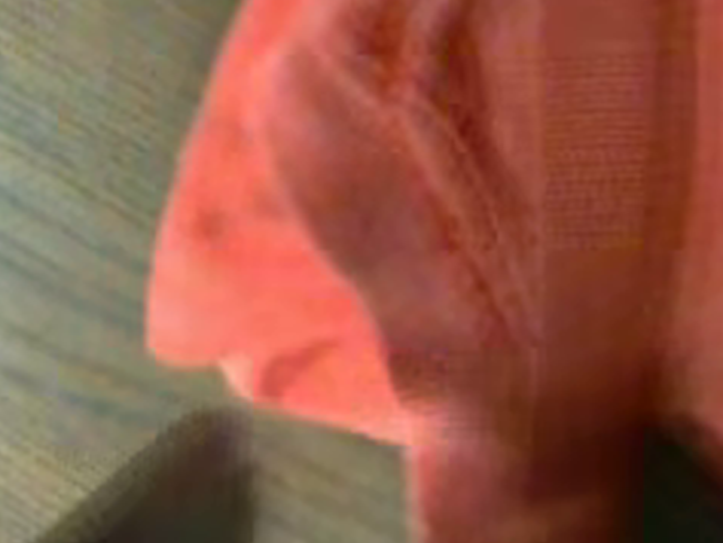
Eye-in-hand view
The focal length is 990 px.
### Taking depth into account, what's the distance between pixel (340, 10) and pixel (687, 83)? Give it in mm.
35

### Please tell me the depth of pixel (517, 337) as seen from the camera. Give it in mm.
101

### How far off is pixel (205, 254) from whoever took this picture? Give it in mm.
130

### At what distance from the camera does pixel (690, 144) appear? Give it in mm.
94

